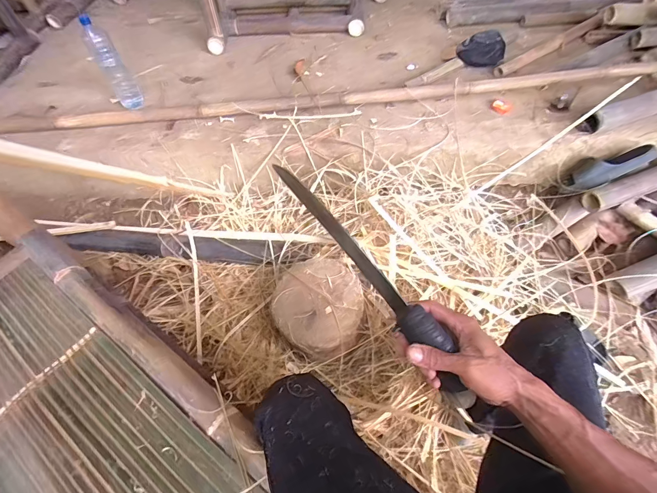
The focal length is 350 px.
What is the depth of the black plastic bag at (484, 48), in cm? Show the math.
Opposite edges: (456, 49), (505, 48)
Physical size ≈ 19.5 cm
Size in the image = √((505 - 456)² + (49 - 48)²) = 49 px
Distance = focal length · physical size / size in the image = 350 · 19.5 / 49 = 139.3 cm
